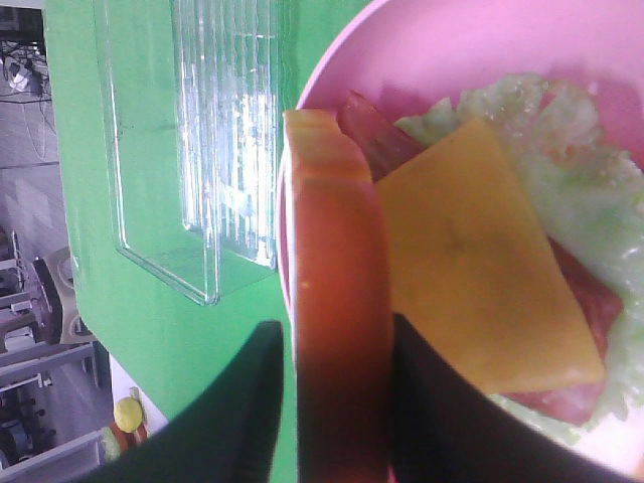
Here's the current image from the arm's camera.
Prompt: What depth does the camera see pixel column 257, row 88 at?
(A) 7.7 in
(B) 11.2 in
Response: B

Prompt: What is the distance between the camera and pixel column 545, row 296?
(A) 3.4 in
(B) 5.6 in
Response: B

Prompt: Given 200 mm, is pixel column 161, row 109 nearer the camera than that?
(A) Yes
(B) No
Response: B

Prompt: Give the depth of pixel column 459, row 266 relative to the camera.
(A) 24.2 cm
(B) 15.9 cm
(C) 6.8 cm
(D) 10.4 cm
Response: B

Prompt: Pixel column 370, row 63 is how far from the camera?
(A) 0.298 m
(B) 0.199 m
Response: B

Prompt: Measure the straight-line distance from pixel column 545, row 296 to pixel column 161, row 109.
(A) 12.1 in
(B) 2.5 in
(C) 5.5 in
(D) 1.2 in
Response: A

